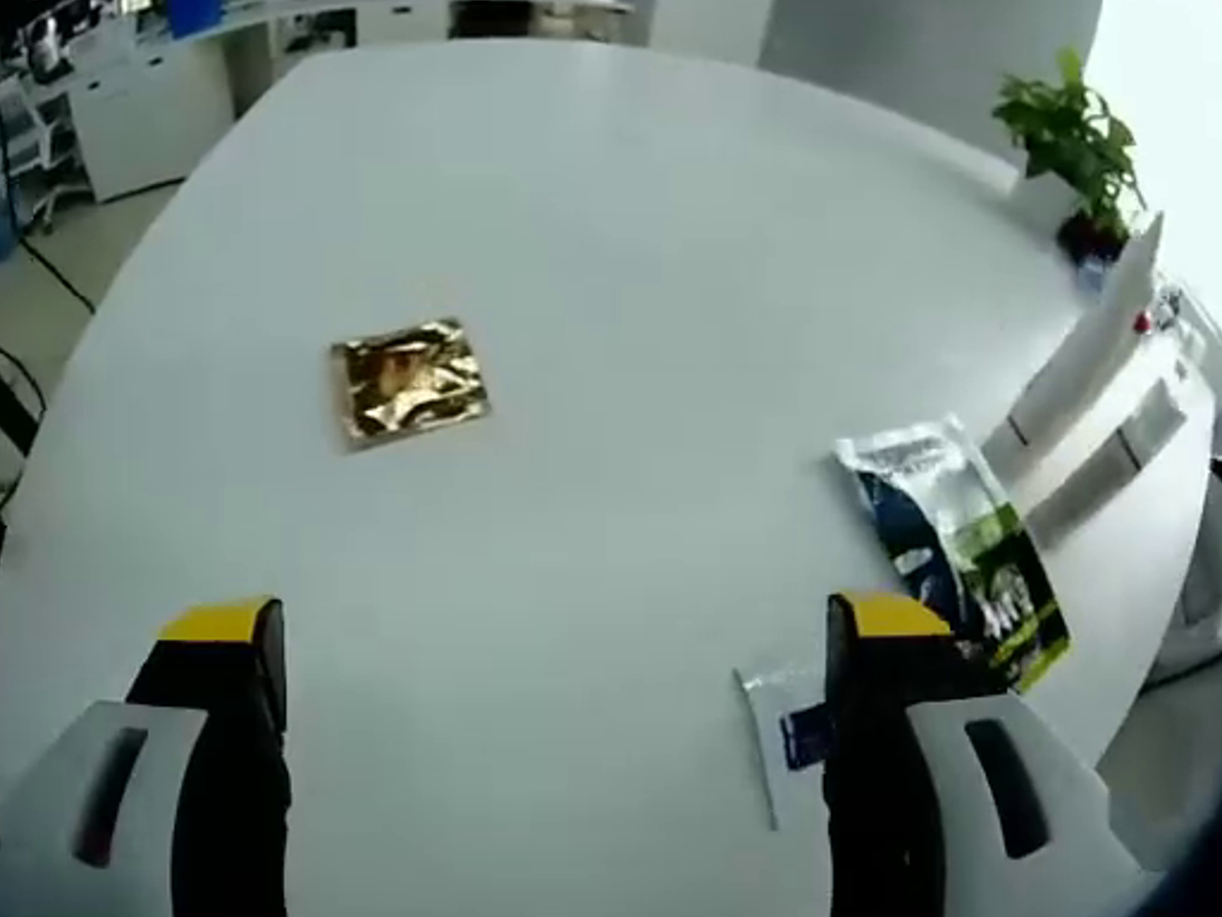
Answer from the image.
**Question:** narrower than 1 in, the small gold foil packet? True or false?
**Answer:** false

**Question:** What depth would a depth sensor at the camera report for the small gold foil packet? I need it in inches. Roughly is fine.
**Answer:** The small gold foil packet lies at roughly 9 in from the camera.

